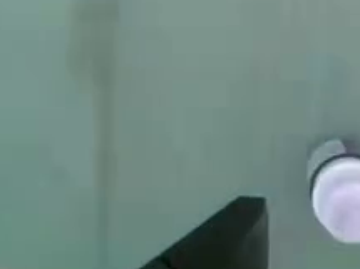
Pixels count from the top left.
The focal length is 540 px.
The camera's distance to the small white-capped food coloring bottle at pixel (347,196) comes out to twelve centimetres.
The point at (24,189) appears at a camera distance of seventeen centimetres.
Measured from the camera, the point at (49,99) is seventeen centimetres away.
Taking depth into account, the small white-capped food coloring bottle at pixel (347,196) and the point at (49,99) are nine centimetres apart.
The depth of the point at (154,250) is seventeen centimetres.
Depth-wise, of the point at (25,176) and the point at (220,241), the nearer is the point at (220,241).
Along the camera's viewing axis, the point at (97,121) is seventeen centimetres out.
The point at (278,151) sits sixteen centimetres from the camera.
